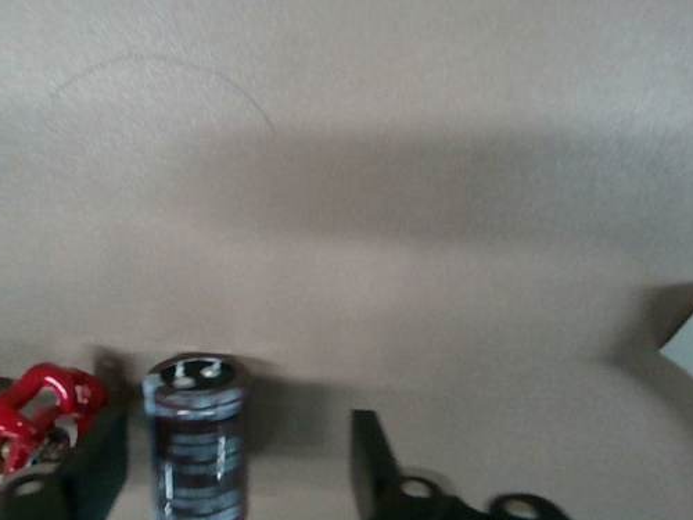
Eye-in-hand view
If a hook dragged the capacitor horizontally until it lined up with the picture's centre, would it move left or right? Right.
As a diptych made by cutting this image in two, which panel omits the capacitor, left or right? Right.
